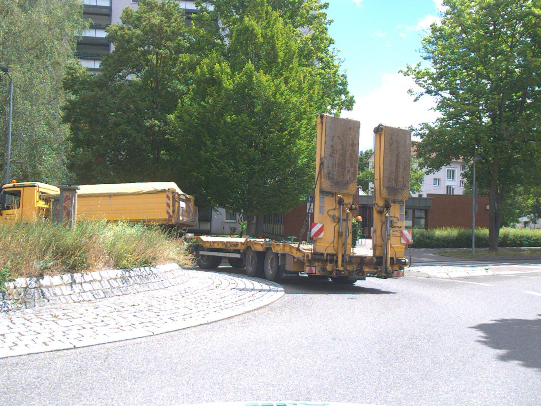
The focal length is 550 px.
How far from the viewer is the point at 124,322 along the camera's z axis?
6.65 metres

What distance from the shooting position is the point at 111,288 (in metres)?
8.53

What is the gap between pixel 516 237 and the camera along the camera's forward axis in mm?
39186

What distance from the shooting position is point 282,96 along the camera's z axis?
76.7 ft

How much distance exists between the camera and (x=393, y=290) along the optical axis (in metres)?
12.6

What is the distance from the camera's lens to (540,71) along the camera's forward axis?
2858 centimetres

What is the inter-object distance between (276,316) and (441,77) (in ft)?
90.2

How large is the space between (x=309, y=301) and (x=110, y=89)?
2292 centimetres

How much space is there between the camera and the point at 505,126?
98.1 ft

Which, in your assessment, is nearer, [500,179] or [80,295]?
[80,295]

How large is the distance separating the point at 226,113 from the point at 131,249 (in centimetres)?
1471

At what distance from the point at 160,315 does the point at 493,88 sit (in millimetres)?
26067

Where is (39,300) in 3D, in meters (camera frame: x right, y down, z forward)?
(-3.17, 1.27, 7.43)

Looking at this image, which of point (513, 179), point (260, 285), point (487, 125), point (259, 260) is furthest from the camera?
point (487, 125)

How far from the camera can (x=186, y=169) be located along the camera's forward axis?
25.4m

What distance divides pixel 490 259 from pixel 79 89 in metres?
23.1

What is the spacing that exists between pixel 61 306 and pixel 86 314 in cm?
65

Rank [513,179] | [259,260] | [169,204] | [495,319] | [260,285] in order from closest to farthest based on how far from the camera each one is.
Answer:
1. [495,319]
2. [260,285]
3. [259,260]
4. [169,204]
5. [513,179]

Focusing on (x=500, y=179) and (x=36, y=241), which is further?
(x=500, y=179)

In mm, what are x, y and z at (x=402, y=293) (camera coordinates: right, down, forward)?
(2884, 1885, 12046)

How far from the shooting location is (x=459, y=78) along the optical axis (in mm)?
33588

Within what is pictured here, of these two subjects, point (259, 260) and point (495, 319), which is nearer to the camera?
point (495, 319)

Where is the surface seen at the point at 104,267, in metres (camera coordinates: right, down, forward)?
(-2.74, 1.02, 8.98)
